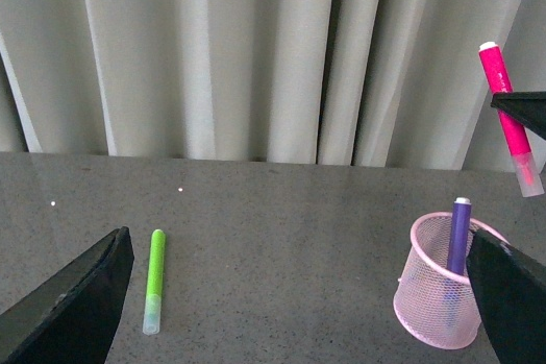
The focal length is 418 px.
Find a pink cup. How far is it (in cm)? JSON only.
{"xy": [439, 283], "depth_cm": 35.3}
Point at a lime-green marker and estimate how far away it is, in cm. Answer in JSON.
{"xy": [153, 279], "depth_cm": 43.1}
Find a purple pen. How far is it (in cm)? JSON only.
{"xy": [459, 234], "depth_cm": 38.5}
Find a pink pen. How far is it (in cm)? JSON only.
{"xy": [507, 120], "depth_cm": 30.1}
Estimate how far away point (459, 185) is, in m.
0.637
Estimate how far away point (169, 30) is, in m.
0.593
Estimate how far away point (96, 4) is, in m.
0.521
